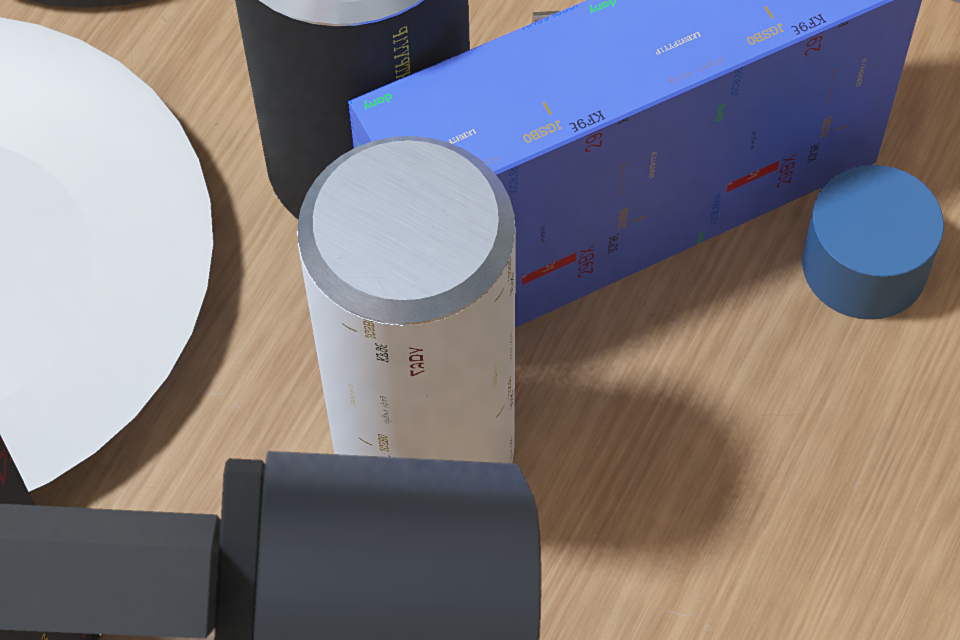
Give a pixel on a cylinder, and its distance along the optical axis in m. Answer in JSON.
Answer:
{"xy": [872, 241], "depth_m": 0.629}

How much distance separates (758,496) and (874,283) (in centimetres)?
7.2

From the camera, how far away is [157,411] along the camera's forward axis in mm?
636

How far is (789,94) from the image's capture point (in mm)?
607

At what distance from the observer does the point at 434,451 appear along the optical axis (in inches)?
22.28

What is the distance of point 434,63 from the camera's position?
0.590 m

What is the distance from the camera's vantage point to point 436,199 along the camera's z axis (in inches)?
20.19

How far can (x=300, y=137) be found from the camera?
613 mm

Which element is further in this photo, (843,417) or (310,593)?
(843,417)

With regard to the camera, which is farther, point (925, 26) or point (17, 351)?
point (925, 26)

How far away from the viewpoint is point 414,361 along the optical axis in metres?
0.519

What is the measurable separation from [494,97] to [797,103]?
96 mm

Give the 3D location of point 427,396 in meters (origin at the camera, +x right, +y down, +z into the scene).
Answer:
(-0.013, 0.019, 0.536)

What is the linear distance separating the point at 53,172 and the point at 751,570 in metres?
0.253

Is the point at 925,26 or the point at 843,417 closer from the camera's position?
the point at 843,417

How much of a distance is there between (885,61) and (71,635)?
0.930ft

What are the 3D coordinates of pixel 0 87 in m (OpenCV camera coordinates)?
(-0.154, -0.075, 0.679)

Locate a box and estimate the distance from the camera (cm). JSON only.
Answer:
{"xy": [654, 123], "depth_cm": 58.3}

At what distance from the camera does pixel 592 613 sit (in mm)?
603
